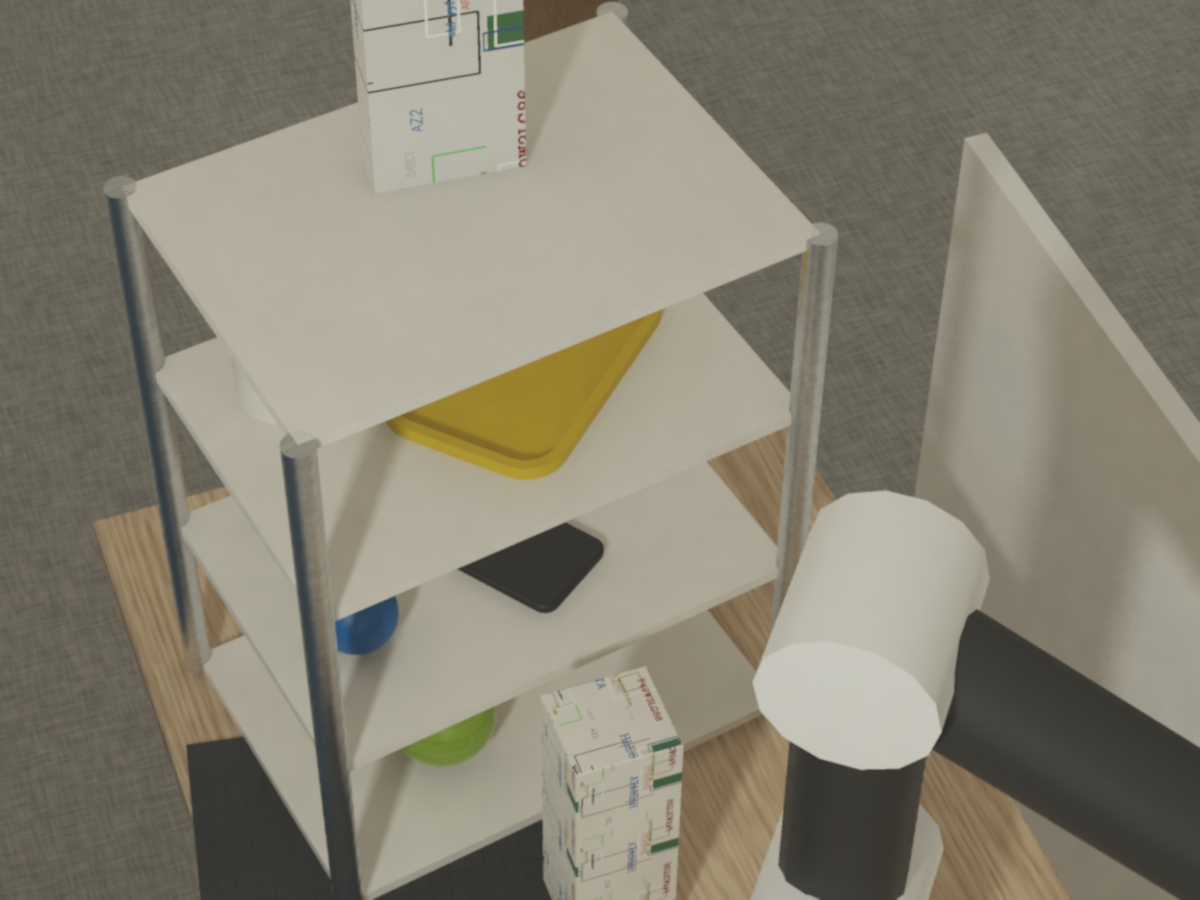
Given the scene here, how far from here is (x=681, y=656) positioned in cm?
199.7

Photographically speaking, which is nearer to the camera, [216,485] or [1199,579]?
[1199,579]

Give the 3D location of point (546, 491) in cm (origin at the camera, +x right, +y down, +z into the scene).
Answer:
(-3.4, 2.6, 169.2)

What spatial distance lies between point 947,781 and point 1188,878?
427mm

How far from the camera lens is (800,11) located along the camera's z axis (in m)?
3.66

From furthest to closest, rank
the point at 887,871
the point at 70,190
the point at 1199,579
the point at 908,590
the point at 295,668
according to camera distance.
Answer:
the point at 70,190 > the point at 1199,579 > the point at 295,668 > the point at 887,871 > the point at 908,590

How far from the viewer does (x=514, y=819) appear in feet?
6.22

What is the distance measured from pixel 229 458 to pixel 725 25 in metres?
2.06

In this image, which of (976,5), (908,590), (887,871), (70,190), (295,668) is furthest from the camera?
(976,5)

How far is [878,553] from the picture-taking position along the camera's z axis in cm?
147.2

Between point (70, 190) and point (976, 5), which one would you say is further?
point (976, 5)

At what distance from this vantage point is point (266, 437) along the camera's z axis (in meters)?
1.72

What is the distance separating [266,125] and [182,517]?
5.554 ft

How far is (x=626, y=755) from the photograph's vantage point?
168.5cm

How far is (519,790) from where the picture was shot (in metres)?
1.91

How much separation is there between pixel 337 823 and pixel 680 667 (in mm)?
338

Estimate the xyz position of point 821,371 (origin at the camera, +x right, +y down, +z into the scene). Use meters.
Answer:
(0.141, -0.050, 1.707)

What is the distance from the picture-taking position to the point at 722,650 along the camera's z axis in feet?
6.57

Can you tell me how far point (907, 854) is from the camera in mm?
1627

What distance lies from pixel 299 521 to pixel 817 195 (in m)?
1.95

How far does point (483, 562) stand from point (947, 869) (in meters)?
0.39

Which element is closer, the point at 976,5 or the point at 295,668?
the point at 295,668

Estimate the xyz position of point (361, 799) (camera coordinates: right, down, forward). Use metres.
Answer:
(-0.170, 0.249, 1.906)
